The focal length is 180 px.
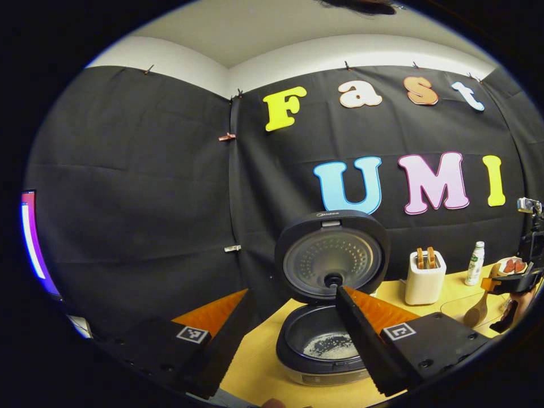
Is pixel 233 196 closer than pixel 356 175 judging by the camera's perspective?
No

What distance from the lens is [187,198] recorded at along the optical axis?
80.9cm

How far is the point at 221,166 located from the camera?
3.337ft

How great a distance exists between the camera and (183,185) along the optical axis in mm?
800

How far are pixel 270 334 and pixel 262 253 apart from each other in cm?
59.3

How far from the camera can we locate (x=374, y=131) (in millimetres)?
729

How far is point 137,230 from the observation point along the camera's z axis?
57.6 centimetres

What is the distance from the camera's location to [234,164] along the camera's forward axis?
1064 millimetres

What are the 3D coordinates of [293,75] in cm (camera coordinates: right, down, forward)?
(11.4, -102.4, 96.4)

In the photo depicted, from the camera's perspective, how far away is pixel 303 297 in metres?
0.372

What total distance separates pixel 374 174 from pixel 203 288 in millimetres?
1033

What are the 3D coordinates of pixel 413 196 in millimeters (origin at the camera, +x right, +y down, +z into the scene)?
(641, -39, 640)

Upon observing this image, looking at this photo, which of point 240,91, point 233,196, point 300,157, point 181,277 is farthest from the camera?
point 240,91

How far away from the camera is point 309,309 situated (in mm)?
348

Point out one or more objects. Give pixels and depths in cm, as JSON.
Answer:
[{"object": "toaster", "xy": [425, 276], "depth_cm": 36.2}]

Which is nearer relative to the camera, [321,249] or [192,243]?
[321,249]

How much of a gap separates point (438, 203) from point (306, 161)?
2.324ft

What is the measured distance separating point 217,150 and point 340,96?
2.621 ft
